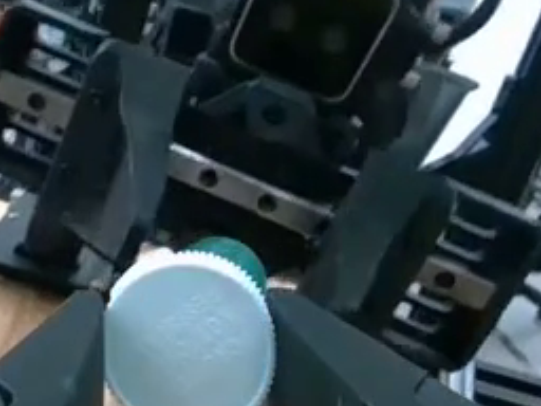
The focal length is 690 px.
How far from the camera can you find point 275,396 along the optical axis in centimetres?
9.6

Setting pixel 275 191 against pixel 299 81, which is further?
pixel 299 81

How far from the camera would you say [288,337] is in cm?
9.2

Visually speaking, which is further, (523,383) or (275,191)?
(523,383)

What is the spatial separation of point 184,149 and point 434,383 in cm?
15.1

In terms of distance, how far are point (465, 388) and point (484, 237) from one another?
0.43 m

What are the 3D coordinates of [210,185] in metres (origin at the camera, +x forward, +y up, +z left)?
(0.221, 0.006, 0.020)

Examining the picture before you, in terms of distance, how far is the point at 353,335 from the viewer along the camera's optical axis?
0.295 feet

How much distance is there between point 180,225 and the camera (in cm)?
22.1

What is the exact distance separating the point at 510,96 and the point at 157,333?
582 millimetres

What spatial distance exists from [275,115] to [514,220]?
0.08 metres

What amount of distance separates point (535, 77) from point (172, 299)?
0.58 m

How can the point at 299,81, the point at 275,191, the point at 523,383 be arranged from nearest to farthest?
the point at 275,191 → the point at 299,81 → the point at 523,383

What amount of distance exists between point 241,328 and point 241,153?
0.431ft

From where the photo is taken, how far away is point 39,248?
62.9cm

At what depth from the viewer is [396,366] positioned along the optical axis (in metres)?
0.08

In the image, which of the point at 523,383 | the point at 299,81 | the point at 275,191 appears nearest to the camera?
the point at 275,191

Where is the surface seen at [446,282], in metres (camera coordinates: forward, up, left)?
(0.229, -0.025, -0.053)

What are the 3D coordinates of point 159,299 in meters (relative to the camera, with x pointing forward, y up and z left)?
(0.096, -0.014, 0.016)

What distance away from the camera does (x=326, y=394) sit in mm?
79

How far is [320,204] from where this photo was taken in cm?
21.8

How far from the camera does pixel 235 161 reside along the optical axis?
0.22 meters
